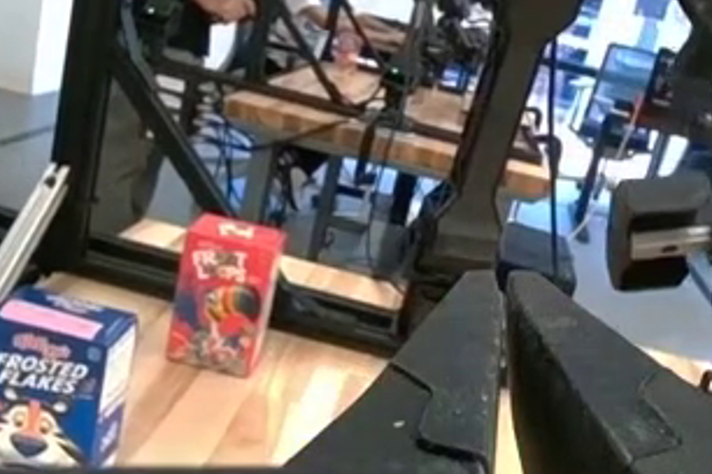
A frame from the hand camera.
Prompt: Does the red box @ (233, 249) exceed the width that fits between gripper fingers opened to 20 centimeters? Yes or no?
Response: no

Prompt: Is the red box @ (233, 249) found to the left or right of the blue cereal box @ (54, 340) in this wrist-cam image?
Response: right

Prompt: To get to the red box @ (233, 249), which way along the depth axis does the blue cereal box @ (54, 340) move, closer to the camera or farther from it?
Response: farther

